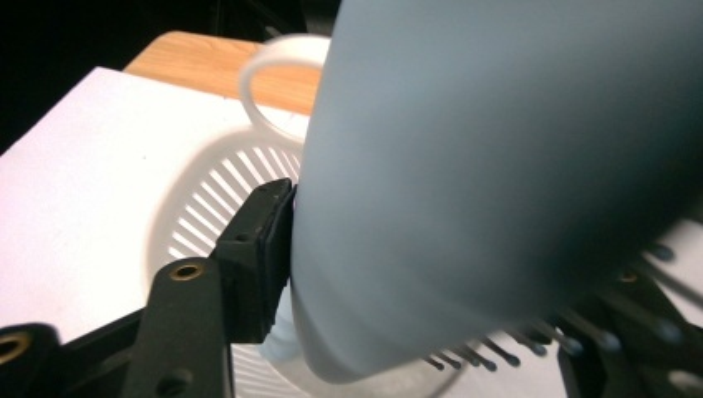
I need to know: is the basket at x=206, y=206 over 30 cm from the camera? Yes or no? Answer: No
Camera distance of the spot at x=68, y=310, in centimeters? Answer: 24.3 cm
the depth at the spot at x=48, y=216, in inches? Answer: 11.6 in
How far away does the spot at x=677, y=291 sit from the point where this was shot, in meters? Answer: 0.182 m
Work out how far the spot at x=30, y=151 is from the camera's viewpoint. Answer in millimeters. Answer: 345 mm
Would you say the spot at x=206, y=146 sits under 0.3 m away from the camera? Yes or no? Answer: Yes
